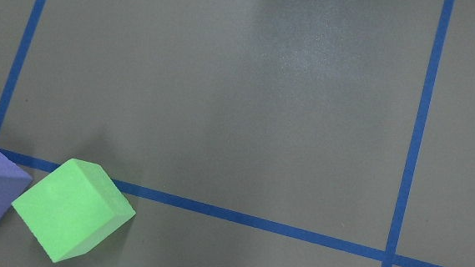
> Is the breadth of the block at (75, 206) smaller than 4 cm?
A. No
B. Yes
A. No
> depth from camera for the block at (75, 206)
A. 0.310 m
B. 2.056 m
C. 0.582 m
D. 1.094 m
A. 0.310 m
